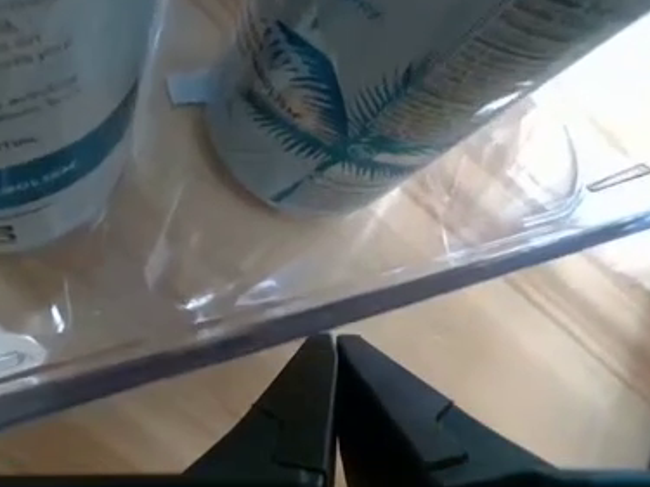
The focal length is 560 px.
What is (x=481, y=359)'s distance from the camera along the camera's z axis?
16.7 cm

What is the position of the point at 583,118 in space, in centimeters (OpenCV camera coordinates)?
(9.5, -4.6, 21.4)

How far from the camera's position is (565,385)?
6.99 inches

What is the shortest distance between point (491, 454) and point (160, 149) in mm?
112

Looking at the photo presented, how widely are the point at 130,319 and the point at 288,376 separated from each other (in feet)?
0.20

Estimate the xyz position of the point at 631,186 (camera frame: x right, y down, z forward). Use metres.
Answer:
(0.113, -0.021, 0.215)

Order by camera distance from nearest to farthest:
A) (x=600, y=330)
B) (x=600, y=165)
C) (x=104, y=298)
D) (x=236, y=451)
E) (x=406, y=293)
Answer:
(x=236, y=451) → (x=104, y=298) → (x=406, y=293) → (x=600, y=330) → (x=600, y=165)

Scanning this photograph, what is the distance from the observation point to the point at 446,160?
0.599ft

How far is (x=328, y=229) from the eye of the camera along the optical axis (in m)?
0.16

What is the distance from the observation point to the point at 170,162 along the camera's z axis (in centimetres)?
14.3

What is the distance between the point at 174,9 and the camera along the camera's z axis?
157 millimetres

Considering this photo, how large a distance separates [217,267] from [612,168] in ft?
0.51

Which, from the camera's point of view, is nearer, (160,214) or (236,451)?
(236,451)

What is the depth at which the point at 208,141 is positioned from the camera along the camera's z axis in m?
0.15

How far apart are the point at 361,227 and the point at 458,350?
46 mm

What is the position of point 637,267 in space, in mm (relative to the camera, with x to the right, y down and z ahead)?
(109, 9, 204)

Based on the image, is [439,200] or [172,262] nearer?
[172,262]

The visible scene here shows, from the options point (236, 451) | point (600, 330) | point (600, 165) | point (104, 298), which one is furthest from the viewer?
point (600, 165)

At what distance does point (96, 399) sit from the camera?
122 mm

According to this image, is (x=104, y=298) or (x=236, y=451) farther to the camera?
(x=104, y=298)

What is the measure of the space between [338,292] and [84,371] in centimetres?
6.8

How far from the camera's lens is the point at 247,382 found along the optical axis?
13.7 cm

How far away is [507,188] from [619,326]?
60 mm
